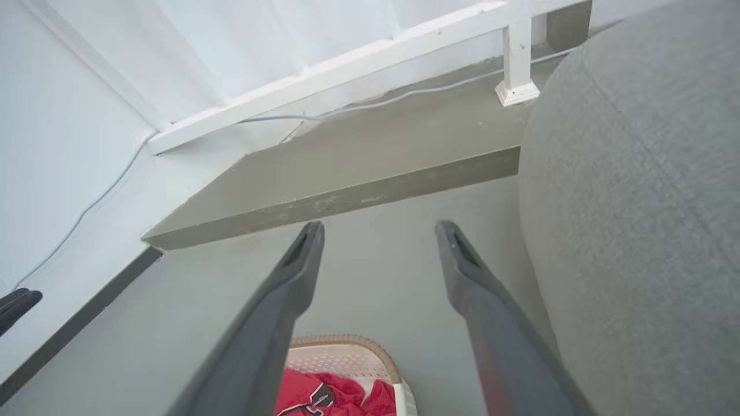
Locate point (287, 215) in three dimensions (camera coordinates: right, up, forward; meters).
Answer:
(-0.196, -0.021, 0.669)

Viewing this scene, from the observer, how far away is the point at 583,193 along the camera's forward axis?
0.603 feet

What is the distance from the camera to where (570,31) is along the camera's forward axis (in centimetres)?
61.5

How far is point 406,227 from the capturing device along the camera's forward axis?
22.10 inches

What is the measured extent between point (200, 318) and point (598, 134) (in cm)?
74.8

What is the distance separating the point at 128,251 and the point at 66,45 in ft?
1.70

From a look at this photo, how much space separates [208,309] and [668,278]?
735 mm

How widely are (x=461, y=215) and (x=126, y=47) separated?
800 mm

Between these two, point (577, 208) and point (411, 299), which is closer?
point (577, 208)

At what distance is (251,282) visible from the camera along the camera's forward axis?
2.050 ft

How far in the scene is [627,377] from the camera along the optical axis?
143 mm

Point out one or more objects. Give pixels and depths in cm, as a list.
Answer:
- white post (515, 58): 50.9 cm
- grey fabric cushion (635, 202): 14.5 cm
- laundry basket (340, 357): 36.4 cm
- raised grey step (370, 156): 62.5 cm

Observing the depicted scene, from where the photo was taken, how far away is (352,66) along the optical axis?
529 mm

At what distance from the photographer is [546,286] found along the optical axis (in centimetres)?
26.8

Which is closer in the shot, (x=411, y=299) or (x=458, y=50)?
(x=411, y=299)

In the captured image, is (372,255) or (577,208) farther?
(372,255)

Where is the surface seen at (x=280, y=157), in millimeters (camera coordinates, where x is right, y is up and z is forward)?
(-246, 135, 774)

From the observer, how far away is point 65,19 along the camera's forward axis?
50.4 centimetres
